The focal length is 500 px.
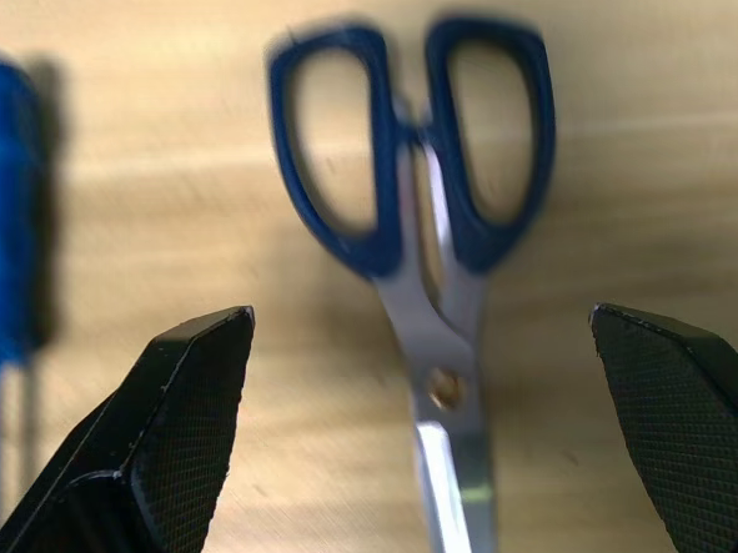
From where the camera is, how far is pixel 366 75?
0.522ft

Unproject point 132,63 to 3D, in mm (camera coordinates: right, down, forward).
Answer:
(-77, -70, 162)

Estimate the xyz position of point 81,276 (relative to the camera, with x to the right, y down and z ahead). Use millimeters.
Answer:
(-85, 0, 147)

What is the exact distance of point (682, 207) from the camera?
145mm

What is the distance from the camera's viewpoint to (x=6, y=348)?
5.16 inches

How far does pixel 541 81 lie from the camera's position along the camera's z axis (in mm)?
149

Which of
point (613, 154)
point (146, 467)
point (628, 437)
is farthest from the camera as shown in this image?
point (613, 154)

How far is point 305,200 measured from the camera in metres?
0.14

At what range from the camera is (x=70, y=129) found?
0.16 meters

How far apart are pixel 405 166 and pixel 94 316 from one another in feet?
0.33

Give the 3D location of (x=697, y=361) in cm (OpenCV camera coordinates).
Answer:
(4.8, 1.2, 7.0)

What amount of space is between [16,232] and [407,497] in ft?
0.42

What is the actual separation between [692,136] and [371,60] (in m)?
0.10

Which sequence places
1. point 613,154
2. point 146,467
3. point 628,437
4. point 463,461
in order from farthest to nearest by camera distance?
point 613,154
point 463,461
point 628,437
point 146,467

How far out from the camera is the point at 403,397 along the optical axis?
135 mm

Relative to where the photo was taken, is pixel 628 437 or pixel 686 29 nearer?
pixel 628 437

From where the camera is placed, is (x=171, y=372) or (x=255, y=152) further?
(x=255, y=152)

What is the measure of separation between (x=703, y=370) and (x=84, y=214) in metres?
0.16

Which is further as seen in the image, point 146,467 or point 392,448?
point 392,448

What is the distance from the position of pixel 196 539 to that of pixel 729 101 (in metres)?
0.19

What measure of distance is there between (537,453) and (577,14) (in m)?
0.14

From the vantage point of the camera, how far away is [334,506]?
0.13 meters

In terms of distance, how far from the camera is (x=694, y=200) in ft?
0.48
